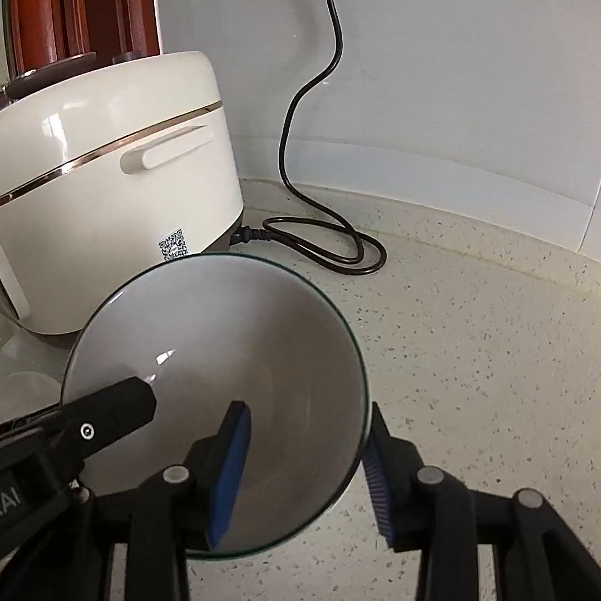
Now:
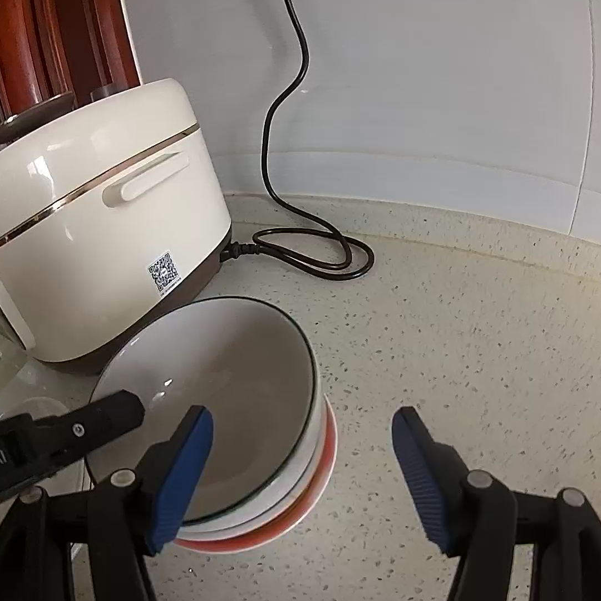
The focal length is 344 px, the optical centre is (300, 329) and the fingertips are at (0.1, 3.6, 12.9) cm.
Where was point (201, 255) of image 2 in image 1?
[212, 236]
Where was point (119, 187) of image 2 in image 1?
[140, 153]
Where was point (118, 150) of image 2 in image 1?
[136, 118]
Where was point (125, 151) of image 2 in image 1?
[144, 120]
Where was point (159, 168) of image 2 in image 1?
[183, 139]
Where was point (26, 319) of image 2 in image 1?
[22, 285]
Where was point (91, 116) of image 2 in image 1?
[113, 78]
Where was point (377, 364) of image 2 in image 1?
[389, 361]
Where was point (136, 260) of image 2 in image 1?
[147, 234]
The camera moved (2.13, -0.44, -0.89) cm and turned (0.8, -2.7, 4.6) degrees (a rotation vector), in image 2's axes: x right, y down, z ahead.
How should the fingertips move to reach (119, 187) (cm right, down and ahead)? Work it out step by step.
Match in image 1: (140, 153)
Lens distortion: noticeable, but triangulation still works here
Without the rotation = (140, 153) rotated by (-0.8, 2.7, -4.6) degrees = (147, 175)
Parallax in x = 147 - 119 = 28 px
Pixels from centre = 147 - 300 = -153 px
Depth = (focal length × move right - pixels from centre × move ahead) / parallax = (344 × 2.13 - (-153) × (-0.89)) / 28 = (732.72 - 136.17) / 28 = 596.55 / 28 = 21.3 cm
Right of the camera ≈ -13.5 cm
Down from the camera ≈ -10.5 cm
From the fingertips = (right, down, depth) - fingertips = (-13.5, -10.5, 21.3) - (0.1, 3.6, 12.9) = (-13.6, -14.1, 8.4) cm
Between the fingers? no
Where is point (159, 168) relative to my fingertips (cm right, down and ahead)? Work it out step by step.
Match in image 1: (183, 139)
Lens distortion: noticeable, but triangulation still works here
Without the rotation = (183, 139) rotated by (-0.8, 2.7, -4.6) degrees = (187, 157)
Parallax in x = 187 - 159 = 28 px
Pixels from centre = 187 - 300 = -113 px
Depth = (focal length × move right - pixels from centre × move ahead) / parallax = (344 × 2.13 - (-113) × (-0.89)) / 28 = (732.72 - 100.57) / 28 = 632.15 / 28 = 22.6 cm
Right of the camera ≈ -10.8 cm
Down from the camera ≈ -12.3 cm
From the fingertips = (right, down, depth) - fingertips = (-10.8, -12.3, 22.6) - (0.1, 3.6, 12.9) = (-10.9, -15.9, 9.7) cm
Between the fingers? no
